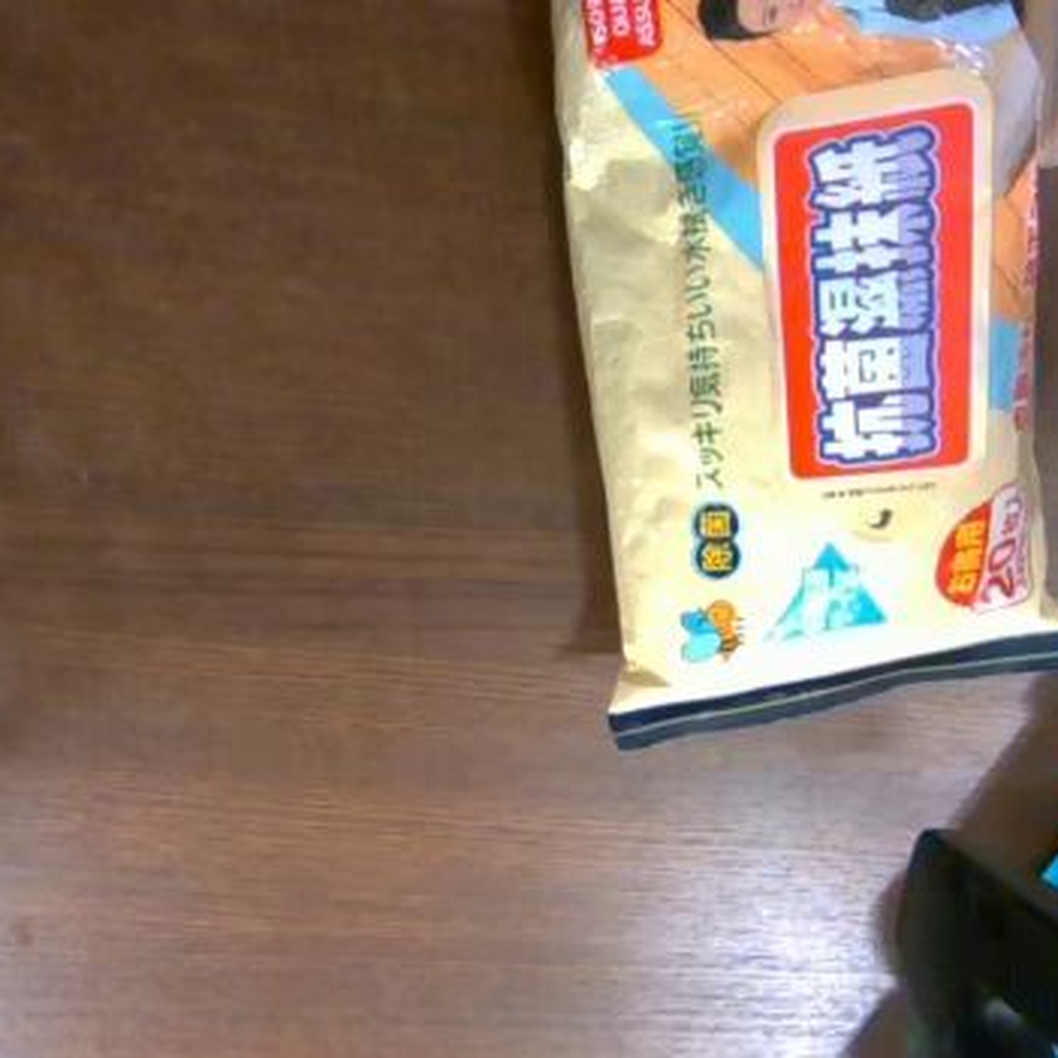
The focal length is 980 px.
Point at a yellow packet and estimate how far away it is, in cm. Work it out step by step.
Pixel: (797, 134)
Edges: (592, 374), (1031, 342)
Size in pixels = sqrt((1031 - 592)^2 + (374 - 342)^2) = 440 px
Actual size ≈ 10.6 cm
Depth = focal length * actual size / size in pixels = 980 * 10.6 / 440 = 23.6 cm
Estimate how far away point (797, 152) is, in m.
0.23
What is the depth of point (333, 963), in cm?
31.5
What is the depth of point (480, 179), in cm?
26.1
